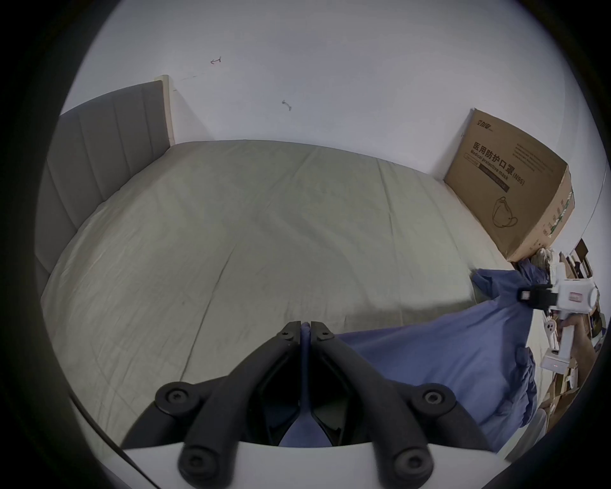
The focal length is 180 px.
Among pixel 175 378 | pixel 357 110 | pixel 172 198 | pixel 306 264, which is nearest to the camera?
pixel 175 378

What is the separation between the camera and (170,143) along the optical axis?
644 millimetres

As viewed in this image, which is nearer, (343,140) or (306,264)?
(306,264)

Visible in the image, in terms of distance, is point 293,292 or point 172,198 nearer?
point 293,292

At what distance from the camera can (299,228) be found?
33.2cm

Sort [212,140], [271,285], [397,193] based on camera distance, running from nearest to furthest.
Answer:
1. [271,285]
2. [397,193]
3. [212,140]

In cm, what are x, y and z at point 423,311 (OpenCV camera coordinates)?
(19.2, 10.9, 24.3)

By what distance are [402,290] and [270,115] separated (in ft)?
2.67

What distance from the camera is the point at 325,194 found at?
0.43m

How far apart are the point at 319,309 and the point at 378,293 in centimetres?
9.9

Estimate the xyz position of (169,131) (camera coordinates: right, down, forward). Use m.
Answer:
(-0.676, -0.563, 0.605)

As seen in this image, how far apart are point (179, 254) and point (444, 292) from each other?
48.4cm

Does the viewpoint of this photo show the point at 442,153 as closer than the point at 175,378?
No

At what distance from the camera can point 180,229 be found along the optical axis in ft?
0.95

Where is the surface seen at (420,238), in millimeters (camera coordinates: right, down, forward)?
(268, -15, 370)

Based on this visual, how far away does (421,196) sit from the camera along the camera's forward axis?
54.1 centimetres

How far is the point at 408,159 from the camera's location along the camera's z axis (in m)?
0.77

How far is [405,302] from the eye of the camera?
0.827ft

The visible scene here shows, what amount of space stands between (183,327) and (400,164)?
1045 mm

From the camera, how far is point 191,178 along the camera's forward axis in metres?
0.42

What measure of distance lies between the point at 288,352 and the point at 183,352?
0.18 m

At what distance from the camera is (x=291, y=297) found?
0.24 m

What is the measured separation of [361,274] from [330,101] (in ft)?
2.40
